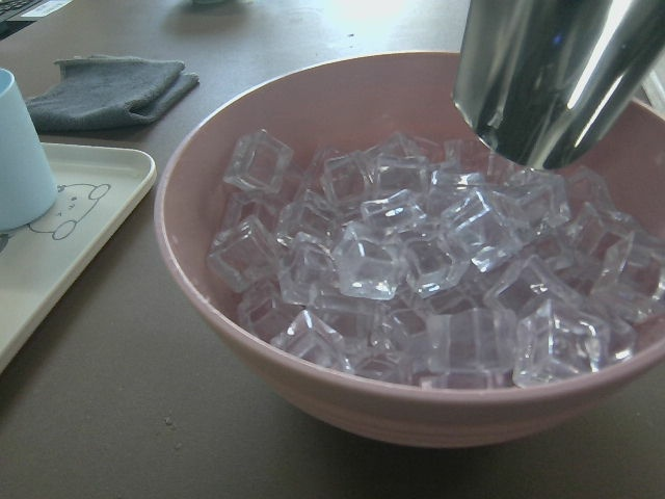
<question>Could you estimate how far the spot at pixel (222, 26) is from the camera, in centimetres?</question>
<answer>58.6 cm</answer>
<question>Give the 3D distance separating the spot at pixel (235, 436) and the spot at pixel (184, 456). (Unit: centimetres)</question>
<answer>2.2 cm</answer>
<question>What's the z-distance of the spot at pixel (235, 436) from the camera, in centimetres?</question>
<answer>21.1 cm</answer>
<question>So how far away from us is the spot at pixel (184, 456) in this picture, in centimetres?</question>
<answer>20.6 cm</answer>
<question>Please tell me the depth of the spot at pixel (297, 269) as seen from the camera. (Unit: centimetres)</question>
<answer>19.9 cm</answer>
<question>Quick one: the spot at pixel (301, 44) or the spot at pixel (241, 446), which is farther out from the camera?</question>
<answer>the spot at pixel (301, 44)</answer>
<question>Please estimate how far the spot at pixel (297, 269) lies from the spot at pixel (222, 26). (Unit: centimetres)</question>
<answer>49.3 cm</answer>
